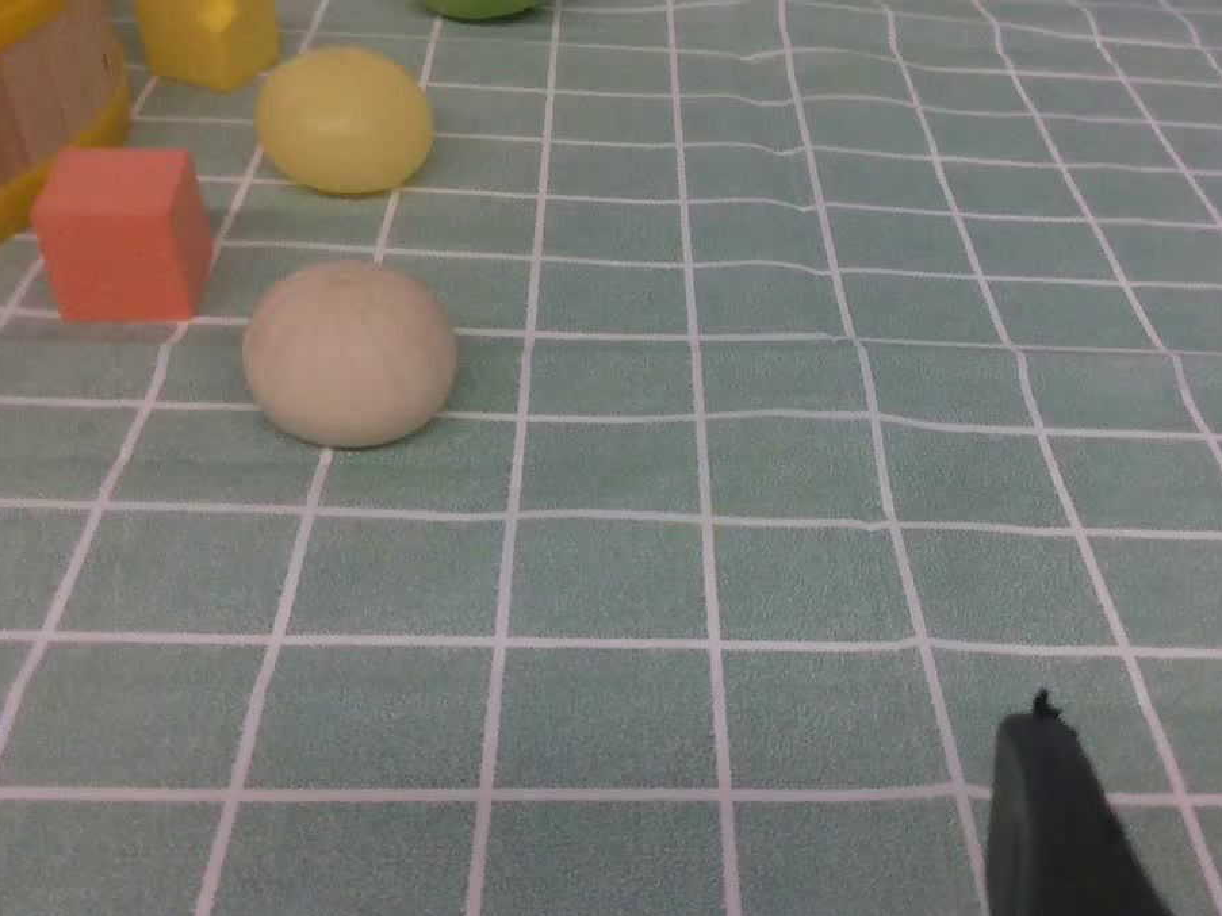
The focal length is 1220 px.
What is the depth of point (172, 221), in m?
0.337
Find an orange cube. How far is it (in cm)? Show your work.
Pixel: (119, 214)
Edges: (37, 234), (210, 234)
Span in pixels = 210 - 37 = 173 px
Actual span ~ 4.7 cm
Distance from the camera = focal length * actual span / span in pixels = 1220 * 4.7 / 173 = 33.1 cm
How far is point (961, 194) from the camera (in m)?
0.438
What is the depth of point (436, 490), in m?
0.309
